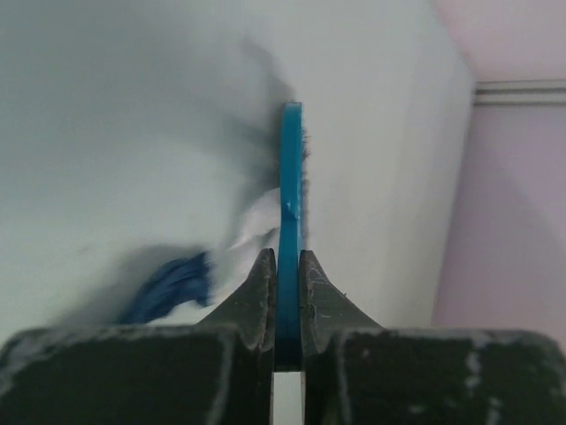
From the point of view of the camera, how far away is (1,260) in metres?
0.122

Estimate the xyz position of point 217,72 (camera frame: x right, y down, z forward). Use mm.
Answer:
(-29, -64, 174)

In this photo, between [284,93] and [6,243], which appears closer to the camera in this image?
[6,243]

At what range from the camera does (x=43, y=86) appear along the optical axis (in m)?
0.123

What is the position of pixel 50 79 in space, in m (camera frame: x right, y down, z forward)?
(-0.075, -0.043, 0.124)

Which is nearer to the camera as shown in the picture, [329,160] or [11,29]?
[11,29]

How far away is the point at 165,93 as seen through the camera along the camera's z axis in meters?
0.156

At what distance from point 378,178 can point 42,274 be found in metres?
0.256

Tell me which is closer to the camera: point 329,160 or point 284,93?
point 284,93

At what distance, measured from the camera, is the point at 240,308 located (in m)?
0.088

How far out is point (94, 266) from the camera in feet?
0.479

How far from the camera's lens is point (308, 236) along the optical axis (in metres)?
0.254

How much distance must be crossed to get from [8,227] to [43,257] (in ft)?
0.049

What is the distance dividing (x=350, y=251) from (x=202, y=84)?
18.7 cm

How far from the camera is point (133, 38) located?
0.142 m

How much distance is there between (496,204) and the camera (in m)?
0.569

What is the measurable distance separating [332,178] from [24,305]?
0.190m

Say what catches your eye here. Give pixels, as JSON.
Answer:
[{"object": "brush", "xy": [291, 177]}]
